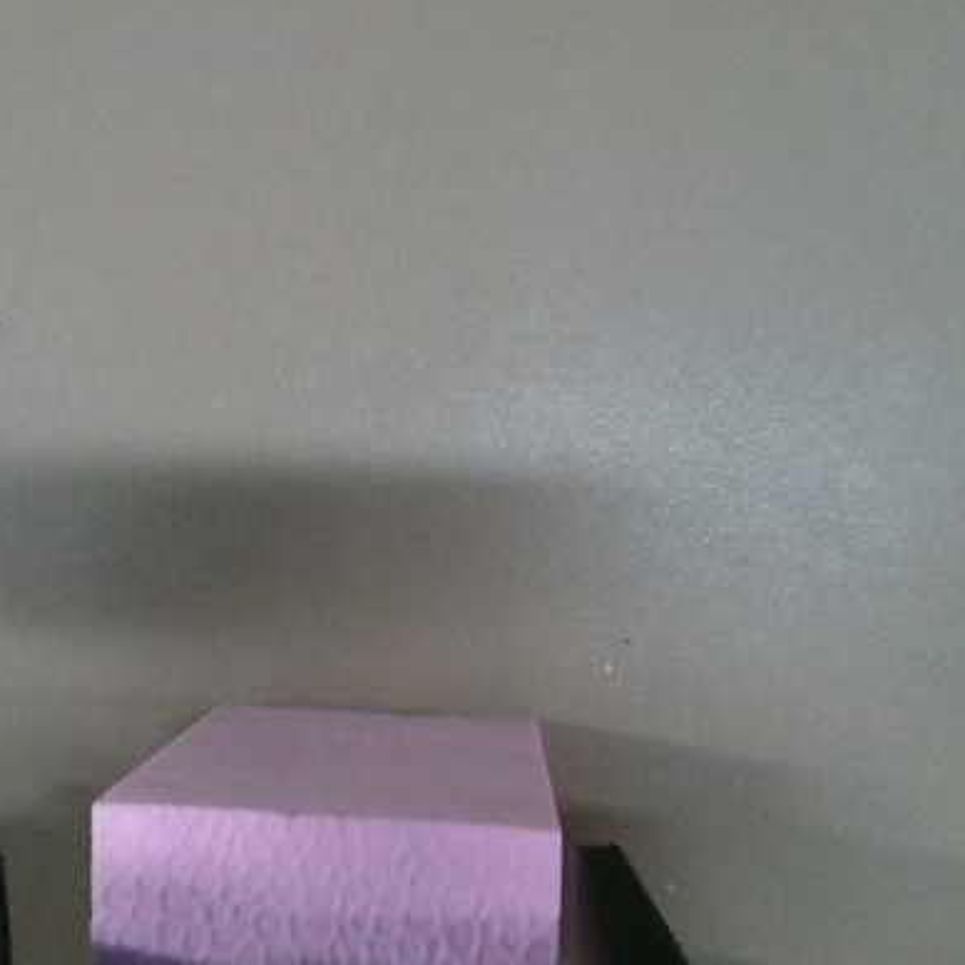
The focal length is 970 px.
* **the pink block located at (x=329, y=891) distance from fingertips:** 4 centimetres.
